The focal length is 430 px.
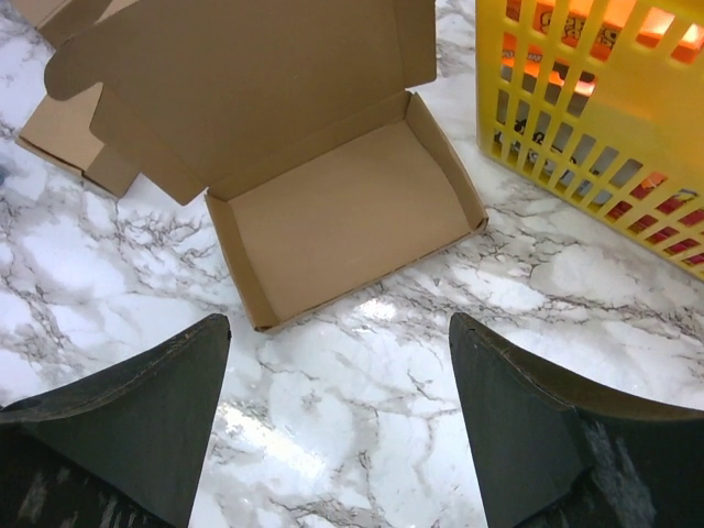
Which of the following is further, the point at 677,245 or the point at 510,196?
the point at 510,196

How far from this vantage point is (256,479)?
339 millimetres

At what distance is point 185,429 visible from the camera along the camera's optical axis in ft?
0.360

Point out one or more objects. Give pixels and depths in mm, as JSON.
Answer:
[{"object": "paper box", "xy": [342, 209], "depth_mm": 384}]

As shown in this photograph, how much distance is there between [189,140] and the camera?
31.2 cm

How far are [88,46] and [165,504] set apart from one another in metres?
0.236

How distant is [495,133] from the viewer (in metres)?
0.329

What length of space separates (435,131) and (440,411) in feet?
0.740

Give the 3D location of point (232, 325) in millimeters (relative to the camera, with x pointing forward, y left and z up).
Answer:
(372, 105, -51)

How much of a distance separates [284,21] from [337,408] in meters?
0.276

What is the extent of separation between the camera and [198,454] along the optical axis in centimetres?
12.0

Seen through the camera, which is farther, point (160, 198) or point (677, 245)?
point (160, 198)

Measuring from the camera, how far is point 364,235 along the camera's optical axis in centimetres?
37.5

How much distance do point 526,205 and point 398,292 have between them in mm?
130

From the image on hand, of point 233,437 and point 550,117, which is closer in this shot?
point 550,117

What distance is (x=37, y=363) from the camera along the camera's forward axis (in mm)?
390

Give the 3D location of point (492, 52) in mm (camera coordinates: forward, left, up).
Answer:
(247, -79, 123)

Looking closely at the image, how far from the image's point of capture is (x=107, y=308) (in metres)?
0.393
